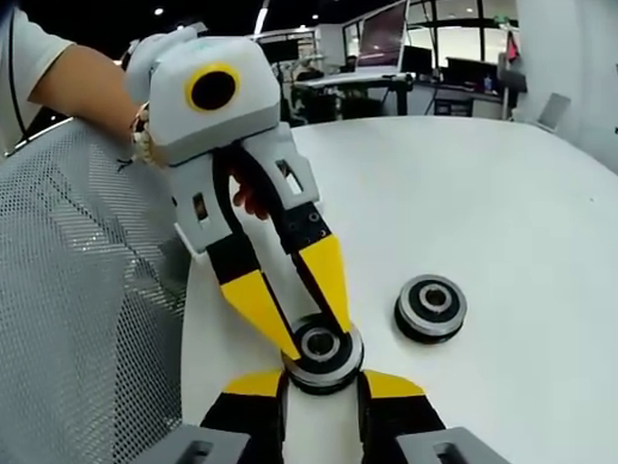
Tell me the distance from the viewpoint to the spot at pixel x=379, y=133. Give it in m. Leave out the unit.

0.457

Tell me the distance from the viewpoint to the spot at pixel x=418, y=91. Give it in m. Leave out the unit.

1.626

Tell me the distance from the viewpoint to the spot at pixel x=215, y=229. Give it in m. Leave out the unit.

0.123

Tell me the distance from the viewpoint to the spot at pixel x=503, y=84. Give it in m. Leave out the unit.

1.397

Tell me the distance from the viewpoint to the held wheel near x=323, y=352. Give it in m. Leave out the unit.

0.115

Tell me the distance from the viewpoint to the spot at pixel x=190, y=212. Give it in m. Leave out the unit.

0.125

